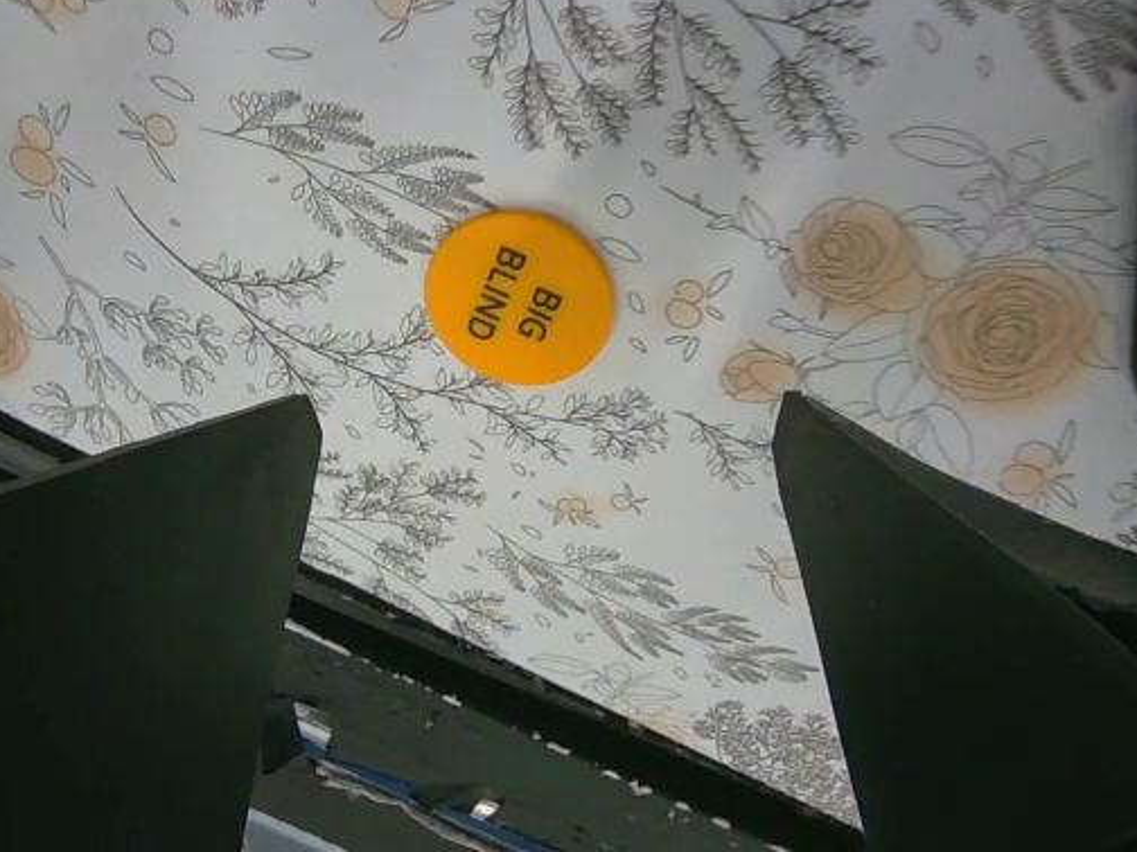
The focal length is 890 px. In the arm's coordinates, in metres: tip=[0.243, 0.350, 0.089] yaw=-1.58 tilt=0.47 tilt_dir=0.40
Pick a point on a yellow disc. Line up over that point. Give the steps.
Yellow disc: pixel (517, 287)
Going straight down, the gripper lands at: (605, 253)
Error right in the image ≈ -0.021 m
Error up in the image ≈ -0.009 m
Image right, in the arm's axes = (cos(yaw), sin(yaw)) = (cos(-1.58), sin(-1.58)) = (-0.009, -1.000)
Image up, in the arm's axes = (-sin(yaw), cos(yaw)) = (1.000, -0.009)
Move = error right × image right + error up × image up = -0.021 × (-0.009, -1.000) + (-0.009) × (1.000, -0.009) = (-0.009, 0.021) m
New position = tip + move = (0.243, 0.350) + (-0.009, 0.021) = (0.234, 0.371) m
Length of the move = √((-0.009)² + 0.021²) = 0.023 m
Already lined up (within 0.02 m)? 0.023 ≥ 0.02, so no
